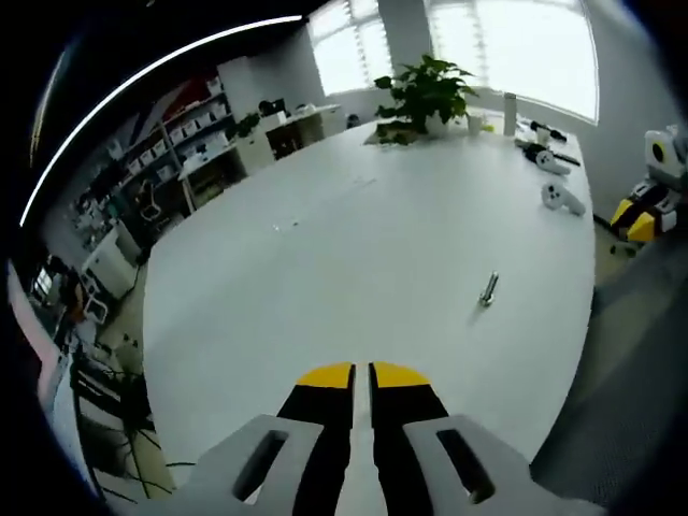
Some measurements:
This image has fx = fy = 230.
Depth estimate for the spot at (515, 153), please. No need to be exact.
roughly 63 centimetres
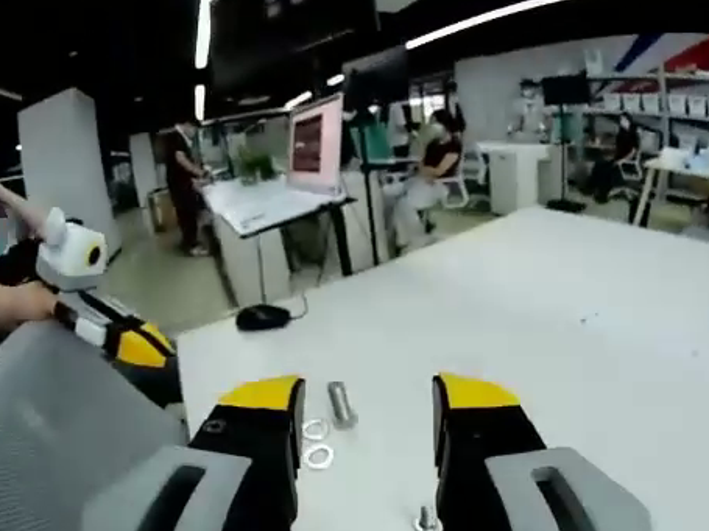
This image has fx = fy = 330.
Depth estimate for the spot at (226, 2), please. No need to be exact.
roughly 71 centimetres
